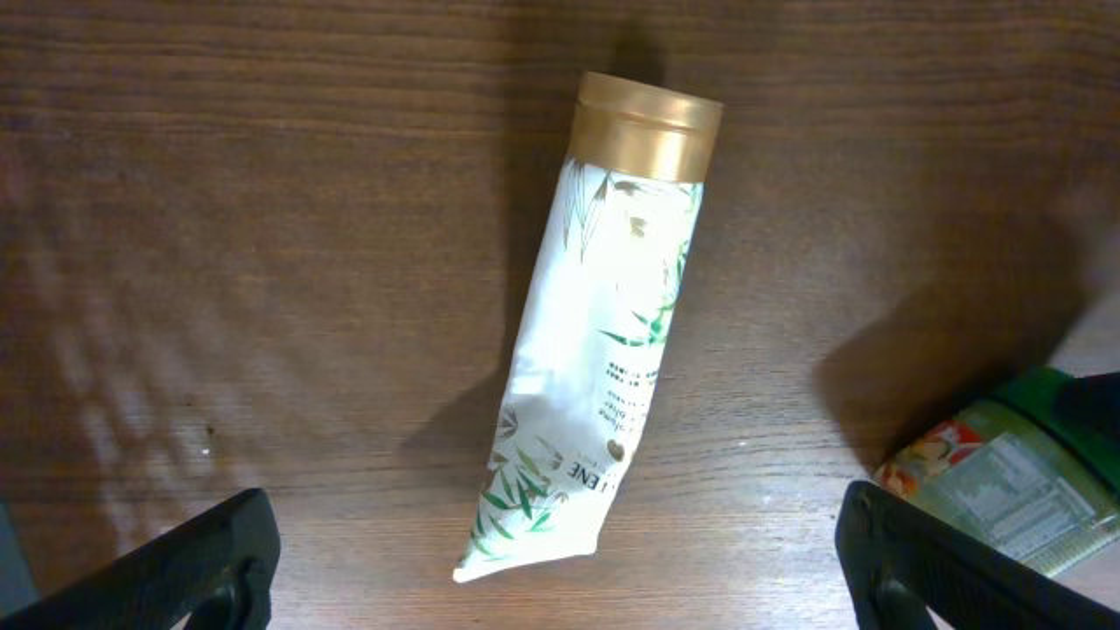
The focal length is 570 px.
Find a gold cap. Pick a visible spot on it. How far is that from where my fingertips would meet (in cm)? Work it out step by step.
Where the fingertips would meet: at (555, 517), depth ≈ 9.5 cm
Gold cap: at (643, 128), depth ≈ 17.0 cm
Forward = object depth - fingertip depth = 17.0 - 9.5 = 7.5 cm
Right of the fingertips ≈ 2.5 cm
Down from the fingertips ≈ -9.0 cm
Distance = √(forward² + right² + down²) = √(7.5² + 2.5² + (-9.0)²) = 12.0 cm
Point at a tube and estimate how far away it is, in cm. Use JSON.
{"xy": [604, 289], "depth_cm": 19.4}
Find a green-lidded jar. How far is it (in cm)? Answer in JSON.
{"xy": [1008, 471], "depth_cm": 22.1}
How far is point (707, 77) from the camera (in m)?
0.211
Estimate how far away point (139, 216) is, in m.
0.218
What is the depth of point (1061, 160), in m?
0.228
